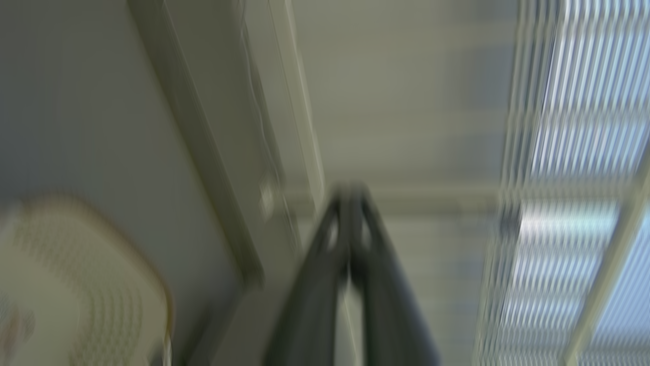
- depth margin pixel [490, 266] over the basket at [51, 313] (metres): 0.61
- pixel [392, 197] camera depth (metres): 0.89
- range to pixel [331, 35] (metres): 0.93
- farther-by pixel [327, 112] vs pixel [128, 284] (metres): 0.59
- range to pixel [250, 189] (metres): 0.90
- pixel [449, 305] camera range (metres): 1.21
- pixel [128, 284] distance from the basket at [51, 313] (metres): 0.11
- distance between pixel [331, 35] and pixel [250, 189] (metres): 0.50
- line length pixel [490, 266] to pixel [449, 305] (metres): 0.25
